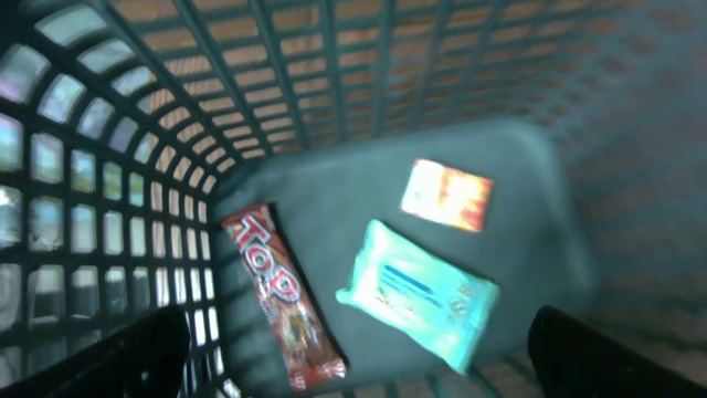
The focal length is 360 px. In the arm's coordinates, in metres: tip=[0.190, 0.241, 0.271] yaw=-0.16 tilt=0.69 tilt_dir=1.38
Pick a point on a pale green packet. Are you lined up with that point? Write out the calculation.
Pale green packet: pixel (411, 289)
Going straight down, the gripper lands at: (347, 296)
Offset right in the image ≈ 0.057 m
Offset up in the image ≈ 0.006 m
Image right, in the arm's axes = (cos(yaw), sin(yaw)) = (cos(-0.16), sin(-0.16)) = (0.987, -0.159)
Image up, in the arm's axes = (-sin(yaw), cos(yaw)) = (0.159, 0.987)
Move = offset right × image right + offset up × image up = 0.057 × (0.987, -0.159) + 0.006 × (0.159, 0.987) = (0.057, -0.003) m
Target = tip + move = (0.190, 0.241) + (0.057, -0.003) = (0.247, 0.238) m
Distance to move = √(0.057² + (-0.003)²) = 0.057 m
Lined up (within 0.02 m)? 0.057 ≥ 0.02, so no
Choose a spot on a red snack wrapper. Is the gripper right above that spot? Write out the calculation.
Red snack wrapper: pixel (313, 358)
Going straight down, the gripper lands at: (347, 296)
Offset right in the image ≈ -0.030 m
Offset up in the image ≈ -0.055 m
Image right, in the arm's axes = (cos(yaw), sin(yaw)) = (cos(-0.16), sin(-0.16)) = (0.987, -0.159)
Image up, in the arm's axes = (-sin(yaw), cos(yaw)) = (0.159, 0.987)
Move = offset right × image right + offset up × image up = -0.030 × (0.987, -0.159) + (-0.055) × (0.159, 0.987) = (-0.038, -0.050) m
Target = tip + move = (0.190, 0.241) + (-0.038, -0.050) = (0.152, 0.191) m
Distance to move = √((-0.038)² + (-0.050)²) = 0.063 m
Lined up (within 0.02 m)? 0.063 ≥ 0.02, so no
